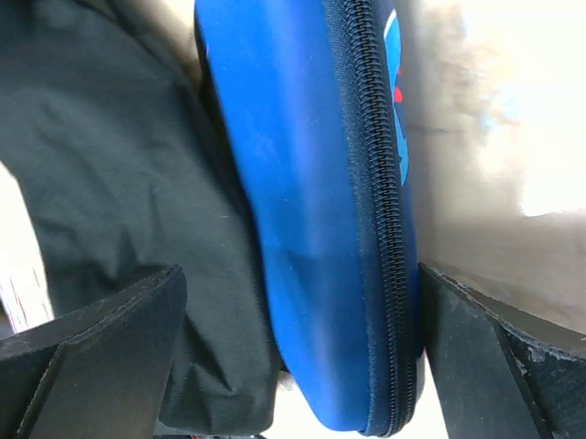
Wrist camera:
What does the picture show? A close-up of a blue zippered case between two dark gripper fingers, with black fabric beside it on a shiny, pale surface.
So how far away from us is the oval blue pencil case near (294, 180) in this picture? around 12.4 centimeters
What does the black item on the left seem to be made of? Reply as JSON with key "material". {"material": "fabric"}
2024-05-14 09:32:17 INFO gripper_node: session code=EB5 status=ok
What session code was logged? EB5
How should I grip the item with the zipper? Gently, across its narrow sides
